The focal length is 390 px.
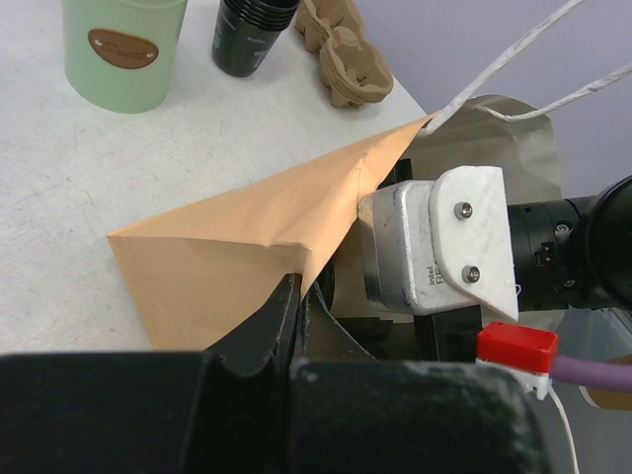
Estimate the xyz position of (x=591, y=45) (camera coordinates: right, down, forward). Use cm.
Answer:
(40.5, -28.5, 56.0)

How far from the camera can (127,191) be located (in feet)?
1.281

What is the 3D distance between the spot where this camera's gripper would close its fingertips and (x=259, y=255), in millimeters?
22

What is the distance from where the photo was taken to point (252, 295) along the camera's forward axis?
0.176m

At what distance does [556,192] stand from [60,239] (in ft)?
1.262

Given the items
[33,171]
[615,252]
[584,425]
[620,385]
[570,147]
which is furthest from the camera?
[570,147]

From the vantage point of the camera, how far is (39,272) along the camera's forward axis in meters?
0.326

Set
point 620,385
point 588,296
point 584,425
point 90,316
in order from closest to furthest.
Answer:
point 620,385
point 588,296
point 90,316
point 584,425

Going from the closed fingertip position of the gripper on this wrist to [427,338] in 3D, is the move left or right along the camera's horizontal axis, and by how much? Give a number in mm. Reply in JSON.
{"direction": "right", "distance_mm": 40}

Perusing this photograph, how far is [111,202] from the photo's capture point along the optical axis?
0.377m

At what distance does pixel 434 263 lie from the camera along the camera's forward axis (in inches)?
4.54

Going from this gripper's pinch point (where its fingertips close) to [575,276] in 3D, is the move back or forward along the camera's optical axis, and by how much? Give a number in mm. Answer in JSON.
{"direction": "forward", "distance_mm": 25}

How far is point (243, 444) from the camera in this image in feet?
0.181

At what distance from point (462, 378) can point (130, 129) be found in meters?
0.459

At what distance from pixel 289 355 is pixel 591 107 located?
0.721 m

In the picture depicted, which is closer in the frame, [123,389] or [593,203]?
[123,389]

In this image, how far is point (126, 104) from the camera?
1.349ft

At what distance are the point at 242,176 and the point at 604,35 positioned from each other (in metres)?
0.549

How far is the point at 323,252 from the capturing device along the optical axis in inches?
5.10

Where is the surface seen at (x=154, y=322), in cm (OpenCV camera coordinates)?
(-13.3, 6.7, 32.2)

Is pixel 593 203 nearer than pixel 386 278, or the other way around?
pixel 386 278

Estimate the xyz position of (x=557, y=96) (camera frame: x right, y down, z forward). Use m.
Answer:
(0.393, -0.234, 0.619)

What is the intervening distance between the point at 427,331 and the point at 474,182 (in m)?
0.048

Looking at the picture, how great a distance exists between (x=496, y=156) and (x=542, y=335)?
0.141 metres

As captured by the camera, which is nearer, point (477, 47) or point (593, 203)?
point (593, 203)

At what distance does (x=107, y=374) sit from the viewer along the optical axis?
33 mm

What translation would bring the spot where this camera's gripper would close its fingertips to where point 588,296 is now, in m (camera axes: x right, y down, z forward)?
(0.132, 0.008, 0.028)
